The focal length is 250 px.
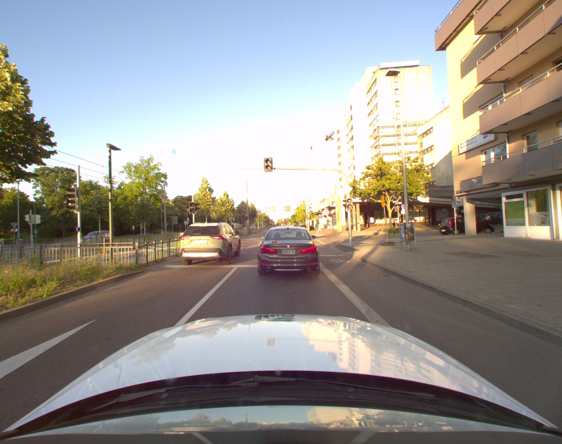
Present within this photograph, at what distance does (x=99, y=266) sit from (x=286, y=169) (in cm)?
1203

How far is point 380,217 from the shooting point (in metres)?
48.9

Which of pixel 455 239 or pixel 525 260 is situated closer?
pixel 525 260

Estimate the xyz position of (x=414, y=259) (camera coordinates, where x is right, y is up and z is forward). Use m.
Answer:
(4.73, -1.32, 9.00)

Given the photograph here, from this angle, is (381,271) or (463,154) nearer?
(381,271)

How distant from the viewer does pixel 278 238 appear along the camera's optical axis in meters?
7.04

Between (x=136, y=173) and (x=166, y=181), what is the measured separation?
828 cm

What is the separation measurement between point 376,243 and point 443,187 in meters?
33.1

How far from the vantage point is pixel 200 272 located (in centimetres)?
784

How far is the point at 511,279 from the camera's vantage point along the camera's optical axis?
561cm

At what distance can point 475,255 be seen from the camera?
8913 millimetres

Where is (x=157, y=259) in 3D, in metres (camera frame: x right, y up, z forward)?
(-5.14, -1.52, 10.01)

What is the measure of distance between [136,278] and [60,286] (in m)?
1.72

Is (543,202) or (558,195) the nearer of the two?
(558,195)

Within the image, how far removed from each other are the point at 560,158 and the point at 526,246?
3.65 m

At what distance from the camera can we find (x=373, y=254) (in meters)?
10.8

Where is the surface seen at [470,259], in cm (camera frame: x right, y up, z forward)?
(619, -120, 834)

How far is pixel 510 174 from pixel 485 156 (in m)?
4.35

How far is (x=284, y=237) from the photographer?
272 inches

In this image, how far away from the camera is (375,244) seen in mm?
15614

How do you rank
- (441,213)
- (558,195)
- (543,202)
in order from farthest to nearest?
(441,213) > (543,202) > (558,195)

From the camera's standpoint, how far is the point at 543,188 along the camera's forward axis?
12.6 m

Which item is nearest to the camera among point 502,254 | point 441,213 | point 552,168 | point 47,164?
point 47,164
